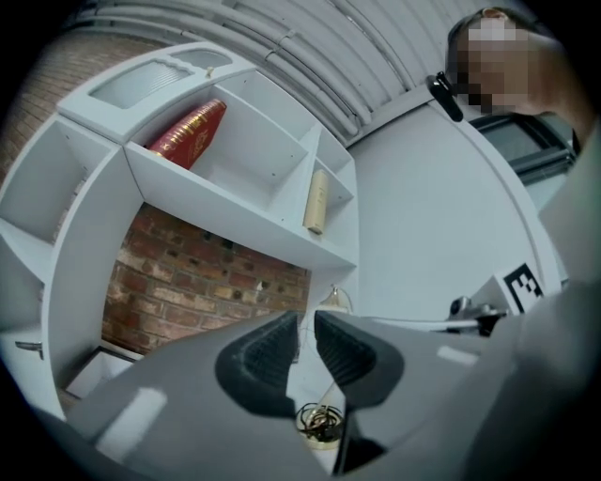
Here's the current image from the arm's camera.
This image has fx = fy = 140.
Q1. Compute the depth difference, point (408, 126) minus the tan book @ (317, 201). (Unit: cm) Roughly is fine. Just the number.
A1. 51

Q2. Who's closer to the camera, point (430, 253) or point (297, 171)?
A2. point (297, 171)

Q3. Where along the depth axis is point (327, 260), counting from the camera in cm? Roughly is fine. Just the number.
A3. 49

Q4. Please estimate how far point (297, 171) lies from the tan book @ (317, 201). (Unit: cm) Roughly is fine. Just the number.
A4. 16

Q5. Is it the case that point (382, 162) lies farther from the camera than point (233, 170)? True or false?
A5. True.

Q6. What's the distance from my viewpoint to point (317, 174) in cm? Roughly is fine. Just the number.
A6. 44

